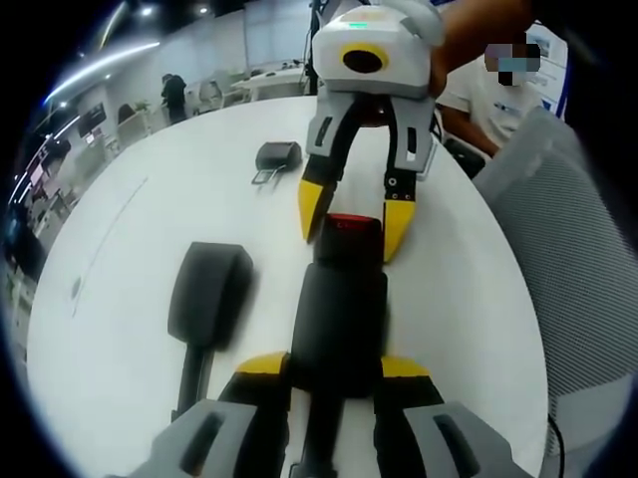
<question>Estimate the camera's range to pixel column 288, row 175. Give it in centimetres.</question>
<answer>That's 23.6 cm.</answer>
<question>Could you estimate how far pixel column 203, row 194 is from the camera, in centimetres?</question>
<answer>About 22.3 cm.</answer>
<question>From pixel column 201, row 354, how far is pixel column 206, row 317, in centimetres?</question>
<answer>About 3.3 cm, straight-line.</answer>
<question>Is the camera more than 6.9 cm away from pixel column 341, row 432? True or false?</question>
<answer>true</answer>
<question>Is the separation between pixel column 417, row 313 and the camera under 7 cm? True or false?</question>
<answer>false</answer>
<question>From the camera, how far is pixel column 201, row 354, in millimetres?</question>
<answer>It's about 115 mm away.</answer>
